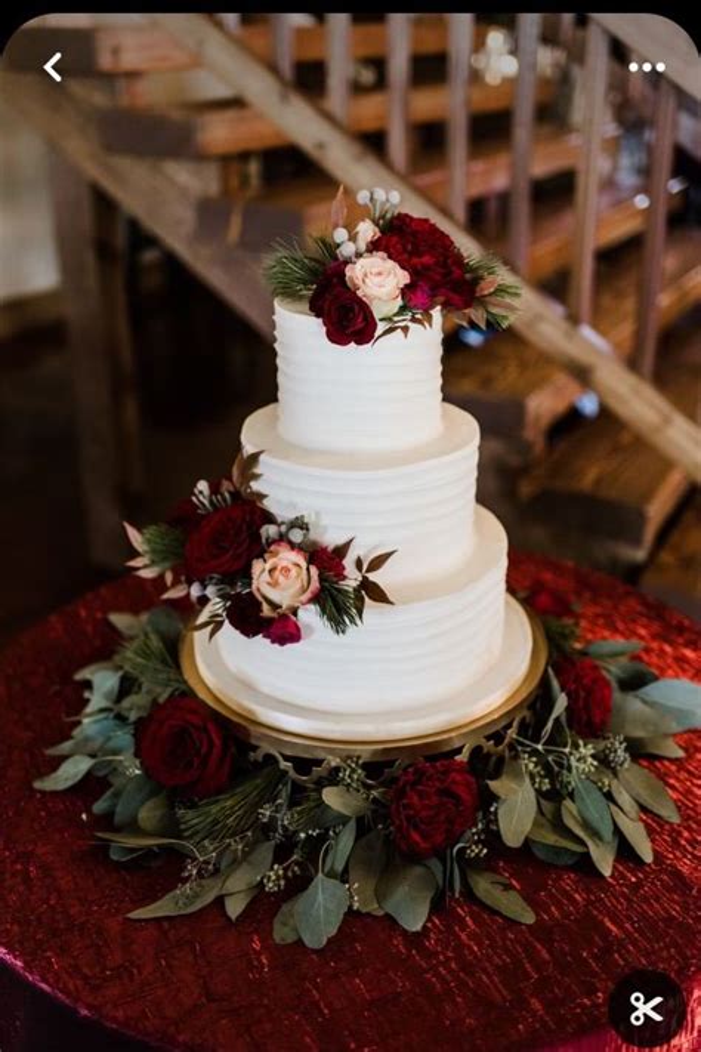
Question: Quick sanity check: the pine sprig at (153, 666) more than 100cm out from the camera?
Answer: yep

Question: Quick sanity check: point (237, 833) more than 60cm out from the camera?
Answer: yep

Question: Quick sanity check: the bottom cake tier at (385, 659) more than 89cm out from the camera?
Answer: yep

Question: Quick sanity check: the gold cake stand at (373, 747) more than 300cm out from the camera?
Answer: nope

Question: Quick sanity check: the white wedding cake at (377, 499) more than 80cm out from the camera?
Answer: yep

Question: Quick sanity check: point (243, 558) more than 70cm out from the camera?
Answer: yep

